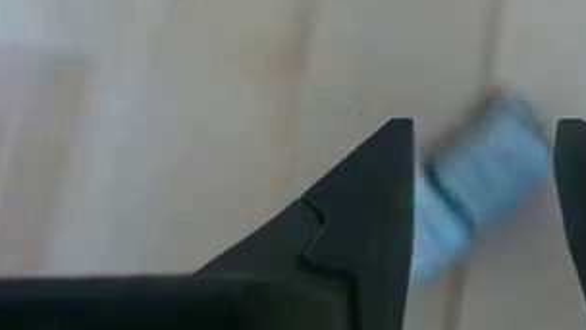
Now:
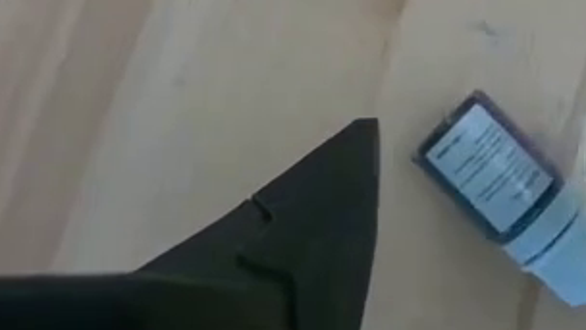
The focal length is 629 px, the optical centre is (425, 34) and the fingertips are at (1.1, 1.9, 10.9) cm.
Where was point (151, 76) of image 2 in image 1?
[90, 161]
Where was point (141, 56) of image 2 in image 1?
[80, 144]
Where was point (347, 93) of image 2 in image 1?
[263, 152]
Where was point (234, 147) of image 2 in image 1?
[168, 217]
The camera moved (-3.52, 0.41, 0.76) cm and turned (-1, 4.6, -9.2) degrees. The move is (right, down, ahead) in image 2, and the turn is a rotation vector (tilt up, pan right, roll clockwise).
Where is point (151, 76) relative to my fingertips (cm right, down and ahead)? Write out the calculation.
In image 1: (90, 161)
Lens distortion: small
With the camera's turn undone = (90, 161) rotated by (1, -4.6, 9.2) degrees = (7, 94)
Parallax in x = 7 - 151 = -144 px
Pixels from centre = 7 - 425 = -418 px
Depth = (focal length × move right - pixels from centre × move ahead) / parallax = (629 × (-3.52) - (-418) × 0.76) / (-144) = (-2214.08 - (-317.68)) / (-144) = -1896.4 / (-144) = 13.2 cm
Right of the camera = (x - centre x) × depth / focal length = (151 - 425) × 13.2 / 629 = -5.8 cm
Down from the camera = (y - centre y) × depth / focal length = (76 - 34) × 13.2 / 629 = 0.9 cm
From the fingertips = (right, down, depth) - fingertips = (-5.8, 0.9, 13.2) - (1.1, 1.9, 10.9) = (-6.9, -1.0, 2.3) cm
Is that point where the fingertips would close? no
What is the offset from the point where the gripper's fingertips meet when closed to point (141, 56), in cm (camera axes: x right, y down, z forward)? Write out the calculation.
In image 1: (80, 144)
Lens distortion: small
With the camera's turn undone = (80, 144) rotated by (1, -4.6, 9.2) degrees = (-1, 75)
Parallax in x = -1 - 141 = -142 px
Pixels from centre = -1 - 425 = -426 px
Depth = (focal length × move right - pixels from centre × move ahead) / parallax = (629 × (-3.52) - (-426) × 0.76) / (-142) = (-2214.08 - (-323.76)) / (-142) = -1890.32 / (-142) = 13.3 cm
Right of the camera = (x - centre x) × depth / focal length = (141 - 425) × 13.3 / 629 = -6.0 cm
Down from the camera = (y - centre y) × depth / focal length = (56 - 34) × 13.3 / 629 = 0.5 cm
From the fingertips = (right, down, depth) - fingertips = (-6.0, 0.5, 13.3) - (1.1, 1.9, 10.9) = (-7.1, -1.4, 2.4) cm
Is that point where the fingertips would close? no
